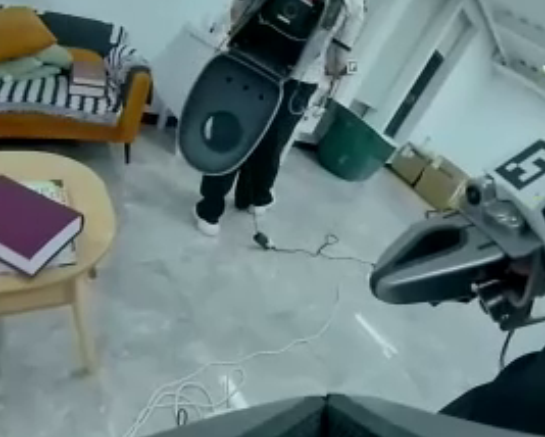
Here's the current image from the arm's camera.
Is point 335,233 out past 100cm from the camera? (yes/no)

yes

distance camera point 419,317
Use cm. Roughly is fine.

about 171cm

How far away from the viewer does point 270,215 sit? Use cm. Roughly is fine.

about 199cm

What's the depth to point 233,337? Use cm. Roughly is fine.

about 113cm

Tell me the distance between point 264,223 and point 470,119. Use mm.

about 4443mm

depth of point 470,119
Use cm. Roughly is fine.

about 437cm

